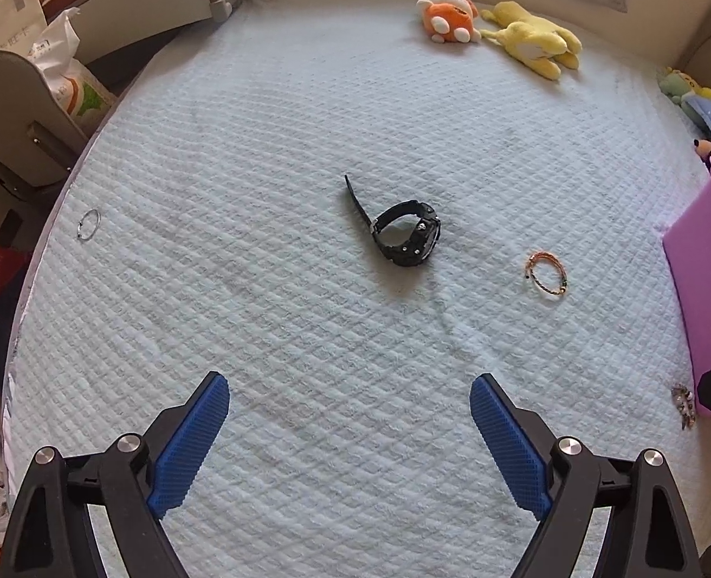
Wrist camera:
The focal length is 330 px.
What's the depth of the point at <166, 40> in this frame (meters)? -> I'd say 0.562 meters.
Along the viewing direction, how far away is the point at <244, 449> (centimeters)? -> The depth is 26.7 centimeters.
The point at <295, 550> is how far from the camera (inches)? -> About 9.0 inches.
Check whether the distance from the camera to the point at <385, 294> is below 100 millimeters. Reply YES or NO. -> NO.
